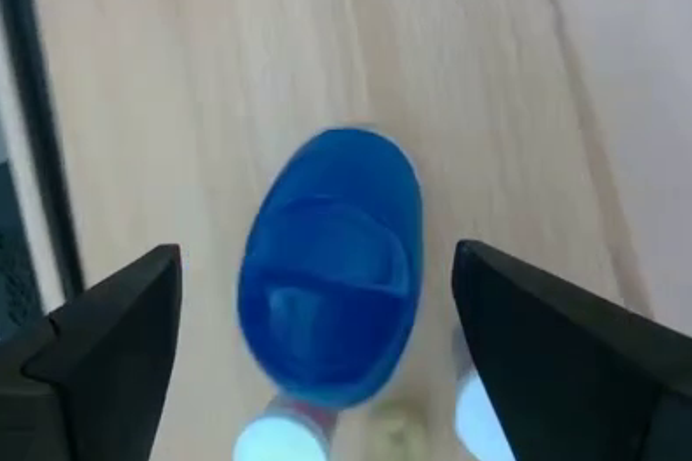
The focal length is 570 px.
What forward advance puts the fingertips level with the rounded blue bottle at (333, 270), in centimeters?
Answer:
0.9 centimeters.
